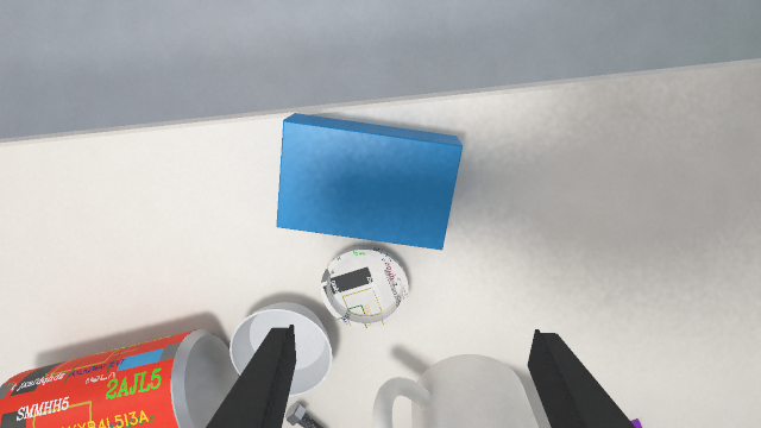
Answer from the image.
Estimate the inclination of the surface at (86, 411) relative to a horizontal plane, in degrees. 36
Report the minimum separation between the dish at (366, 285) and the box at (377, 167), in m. 0.012
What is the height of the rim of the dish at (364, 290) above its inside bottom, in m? 0.008
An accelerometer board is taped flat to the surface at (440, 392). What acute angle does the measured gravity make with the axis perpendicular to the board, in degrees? 90
